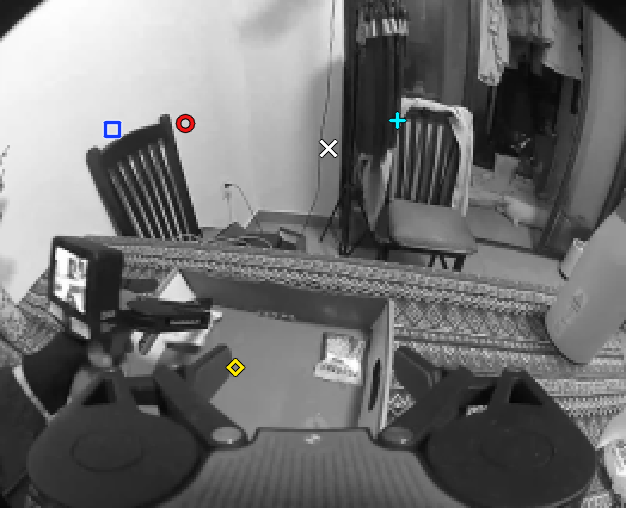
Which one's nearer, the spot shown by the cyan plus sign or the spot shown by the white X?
the spot shown by the cyan plus sign
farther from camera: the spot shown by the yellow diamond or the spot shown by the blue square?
the spot shown by the blue square
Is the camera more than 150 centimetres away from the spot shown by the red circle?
nope
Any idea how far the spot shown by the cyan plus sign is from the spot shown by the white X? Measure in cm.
60.5 centimetres
